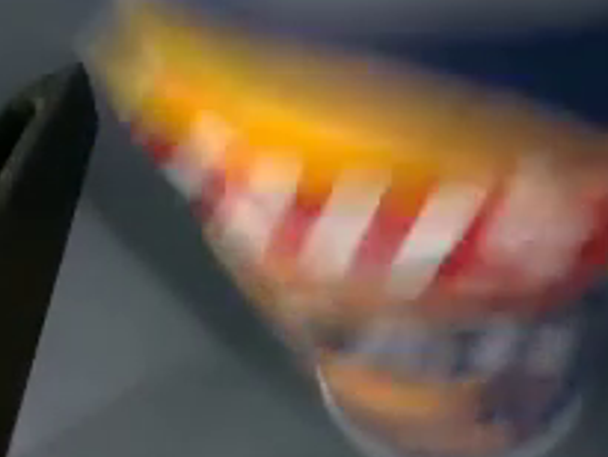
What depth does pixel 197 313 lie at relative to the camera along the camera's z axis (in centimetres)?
24.5

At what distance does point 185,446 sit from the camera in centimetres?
23.3

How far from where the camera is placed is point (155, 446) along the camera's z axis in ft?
0.767

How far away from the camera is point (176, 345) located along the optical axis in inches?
9.53

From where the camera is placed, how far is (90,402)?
240 millimetres

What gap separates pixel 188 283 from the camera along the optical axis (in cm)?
24.8

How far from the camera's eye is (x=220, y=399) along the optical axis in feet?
0.774

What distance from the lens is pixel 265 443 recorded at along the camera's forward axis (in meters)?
0.230
